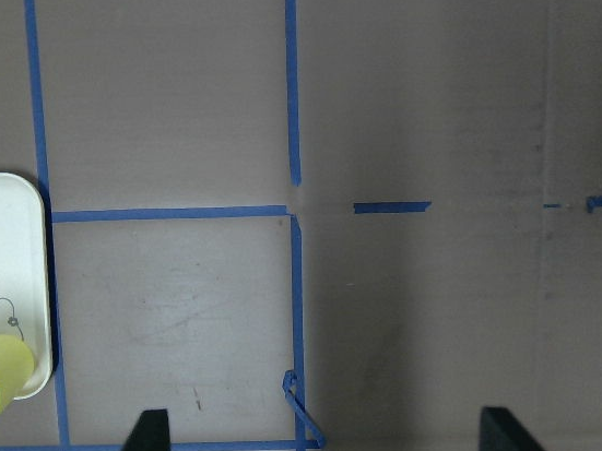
<question>Along the viewing direction, how far away is the spot at (456, 308)? Use a full sentence.</question>
<answer>The picture puts the spot at (456, 308) at a depth of 50 centimeters.</answer>
<question>What's the camera's distance to the spot at (429, 294)? Use a full sentence.</question>
<answer>Seen from the camera, the spot at (429, 294) lies at a depth of 50 centimeters.</answer>
<question>How far from the camera would you say the spot at (104, 310) is? Use a full sentence.</question>
<answer>Looking through the camera, the spot at (104, 310) is about 49 centimeters away.</answer>
<question>depth of the spot at (394, 147)
Use a full sentence.</question>
<answer>Judging by eye, the spot at (394, 147) is 48 centimeters from the camera.</answer>
<question>What's the camera depth reading for the spot at (443, 131)? Use a full sentence.</question>
<answer>From the viewpoint of this photo, the spot at (443, 131) is 48 centimeters away.</answer>
<question>Estimate the real-world distance between the spot at (104, 310) and the spot at (429, 294). Use a full sentence.</question>
<answer>Going straight from the spot at (104, 310) to the spot at (429, 294) covers 32 centimeters.</answer>
<question>How far away from the viewer does the spot at (308, 86) sit? Use a full sentence.</question>
<answer>The depth of the spot at (308, 86) is 47 centimeters.</answer>
<question>The spot at (23, 48) — depth? Use a full sentence.</question>
<answer>The camera sees the spot at (23, 48) at a depth of 46 centimeters.</answer>
